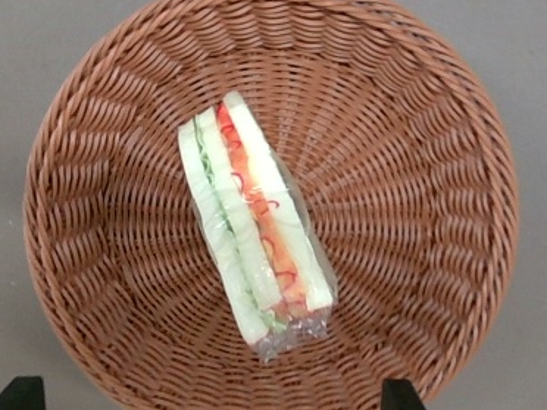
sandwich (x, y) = column 253, row 229
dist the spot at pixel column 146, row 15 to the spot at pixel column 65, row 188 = 113 mm
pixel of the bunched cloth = No bunched cloth in view
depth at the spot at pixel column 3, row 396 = 132 mm
